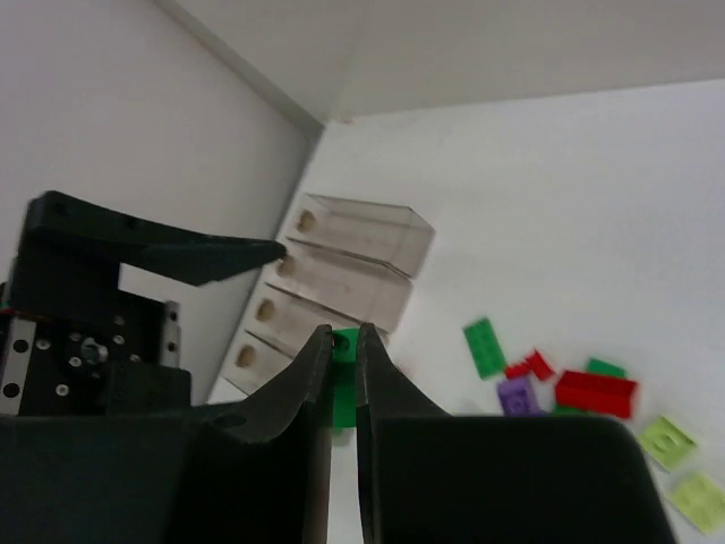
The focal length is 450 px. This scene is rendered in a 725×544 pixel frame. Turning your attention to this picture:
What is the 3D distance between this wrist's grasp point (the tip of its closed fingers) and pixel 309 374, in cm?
5.2

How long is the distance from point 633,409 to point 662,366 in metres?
0.049

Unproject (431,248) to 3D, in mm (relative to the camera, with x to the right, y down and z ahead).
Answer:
(89, -35, 600)

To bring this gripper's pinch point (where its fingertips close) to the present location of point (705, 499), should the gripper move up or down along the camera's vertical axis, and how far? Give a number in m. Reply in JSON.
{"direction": "down", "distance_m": 0.148}

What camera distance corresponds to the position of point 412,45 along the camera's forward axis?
1.883 ft

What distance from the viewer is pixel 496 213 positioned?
21.89 inches

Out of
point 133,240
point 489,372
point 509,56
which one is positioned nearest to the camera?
point 133,240

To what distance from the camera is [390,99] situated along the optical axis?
715 millimetres

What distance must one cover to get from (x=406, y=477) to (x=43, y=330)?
245 millimetres

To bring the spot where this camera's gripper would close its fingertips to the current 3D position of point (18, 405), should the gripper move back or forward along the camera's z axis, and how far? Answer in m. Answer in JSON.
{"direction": "forward", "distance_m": 0.046}

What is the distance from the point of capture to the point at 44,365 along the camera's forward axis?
212mm

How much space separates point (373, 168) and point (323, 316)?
0.838ft

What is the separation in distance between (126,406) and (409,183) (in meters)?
0.525

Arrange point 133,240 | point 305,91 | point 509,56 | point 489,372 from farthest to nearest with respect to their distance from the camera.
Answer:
1. point 305,91
2. point 509,56
3. point 489,372
4. point 133,240

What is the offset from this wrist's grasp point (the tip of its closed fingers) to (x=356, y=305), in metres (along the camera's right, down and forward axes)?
(-0.007, 0.024, 0.498)

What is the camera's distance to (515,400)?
17.30 inches

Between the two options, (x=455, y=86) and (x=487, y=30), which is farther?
(x=455, y=86)

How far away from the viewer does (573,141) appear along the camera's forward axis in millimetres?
525

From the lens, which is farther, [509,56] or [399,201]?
[399,201]

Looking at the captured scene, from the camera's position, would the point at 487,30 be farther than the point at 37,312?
Yes

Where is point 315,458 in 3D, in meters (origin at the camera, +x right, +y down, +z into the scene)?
(-0.007, 0.027, 0.065)

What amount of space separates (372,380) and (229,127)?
828 millimetres

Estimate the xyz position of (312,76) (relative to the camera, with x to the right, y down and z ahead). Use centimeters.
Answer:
(-8.7, -32.9, 73.9)

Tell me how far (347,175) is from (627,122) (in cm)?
42.4

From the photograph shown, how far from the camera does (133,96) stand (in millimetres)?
698

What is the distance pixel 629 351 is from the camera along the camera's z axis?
41.3 centimetres

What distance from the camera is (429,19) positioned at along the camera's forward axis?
20.46 inches
